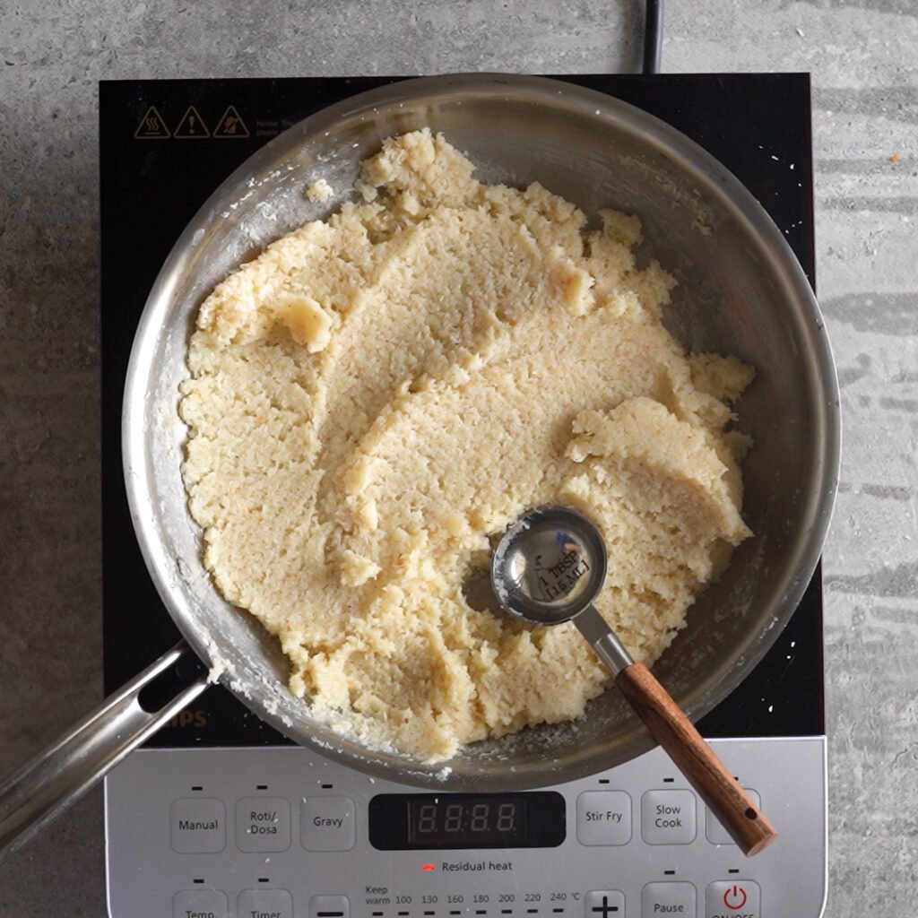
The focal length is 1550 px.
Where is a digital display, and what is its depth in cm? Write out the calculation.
Location: (466, 820)
Edges: (369, 823), (564, 818)
Apparent size = √((564 − 369)² + (823 − 818)²) = 195 px
Physical size ≈ 7.6 cm
Depth = focal length × physical size ÷ apparent size = 1550 × 7.6 ÷ 195 = 60.4 cm
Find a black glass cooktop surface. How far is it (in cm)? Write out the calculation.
Location: (242, 118)
Edges: (105, 300), (809, 278)
Apparent size = √((809 − 105)² + (300 − 278)²) = 704 px
Physical size ≈ 27.8 cm
Depth = focal length × physical size ÷ apparent size = 1550 × 27.8 ÷ 704 = 61.2 cm
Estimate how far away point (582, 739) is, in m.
0.59
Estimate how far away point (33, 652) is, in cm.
65.2
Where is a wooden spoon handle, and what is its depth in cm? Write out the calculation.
Location: (696, 758)
Edges: (624, 668), (764, 846)
Apparent size = √((764 − 624)² + (846 − 668)²) = 226 px
Physical size ≈ 8.0 cm
Depth = focal length × physical size ÷ apparent size = 1550 × 8.0 ÷ 226 = 54.9 cm
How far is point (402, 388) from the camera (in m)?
0.60
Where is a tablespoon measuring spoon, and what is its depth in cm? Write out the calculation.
Location: (566, 592)
Edges: (516, 523), (761, 848)
Apparent size = √((761 − 516)² + (848 − 523)²) = 407 px
Physical size ≈ 15.6 cm
Depth = focal length × physical size ÷ apparent size = 1550 × 15.6 ÷ 407 = 59.4 cm
